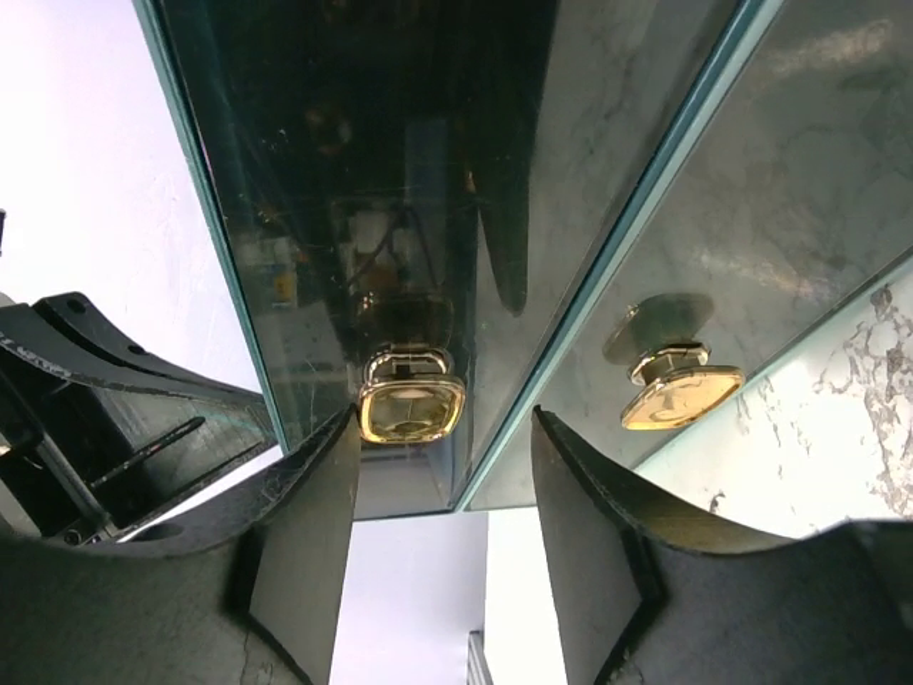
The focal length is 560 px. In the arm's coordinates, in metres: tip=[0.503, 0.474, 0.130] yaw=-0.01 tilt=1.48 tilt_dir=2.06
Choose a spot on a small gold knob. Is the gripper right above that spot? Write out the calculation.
Small gold knob: at (686, 388)
Where the gripper would land: (446, 421)
Offset right in the picture ≈ 0.007 m
Offset up in the picture ≈ 0.010 m
Picture right, in the arm's axes = (cos(yaw), sin(yaw)) = (cos(-0.01), sin(-0.01)) = (1.000, -0.010)
Picture up, in the arm's axes = (-sin(yaw), cos(yaw)) = (0.010, 1.000)
Move = offset right × picture right + offset up × picture up = 0.007 × (1.000, -0.010) + 0.010 × (0.010, 1.000) = (0.007, 0.010) m
New position = tip + move = (0.503, 0.474) + (0.007, 0.010) = (0.510, 0.484) m
Length of the move = √(0.007² + 0.010²) = 0.012 m
Lined up (within 0.02 m)? 0.012 < 0.02, so yes
